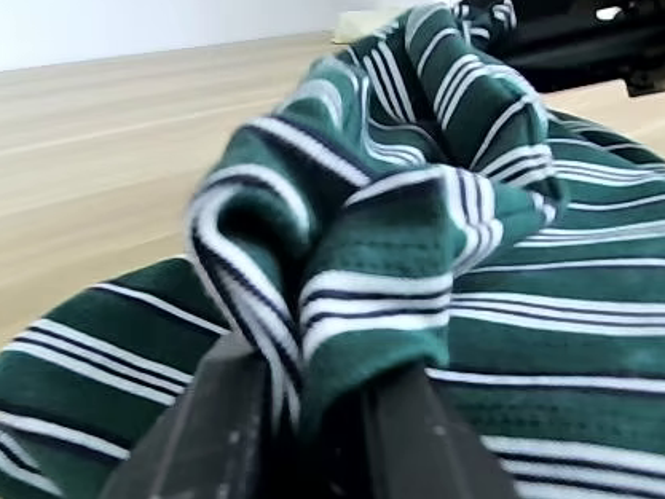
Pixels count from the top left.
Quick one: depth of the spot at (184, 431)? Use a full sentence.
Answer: The distance between the lens and the spot at (184, 431) is 60 mm.
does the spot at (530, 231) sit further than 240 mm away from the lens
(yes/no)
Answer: no
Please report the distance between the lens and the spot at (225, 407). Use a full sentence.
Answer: The z-distance from the camera to the spot at (225, 407) is 62 mm.
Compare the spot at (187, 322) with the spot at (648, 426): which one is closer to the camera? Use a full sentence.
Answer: Out of the spot at (187, 322) and the spot at (648, 426), closest to the camera is the spot at (648, 426).
